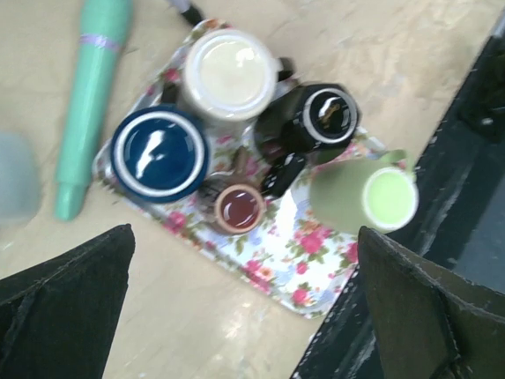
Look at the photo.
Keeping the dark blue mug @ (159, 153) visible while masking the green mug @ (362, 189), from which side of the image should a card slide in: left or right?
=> right
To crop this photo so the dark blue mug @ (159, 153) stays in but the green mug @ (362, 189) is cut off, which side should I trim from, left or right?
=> right
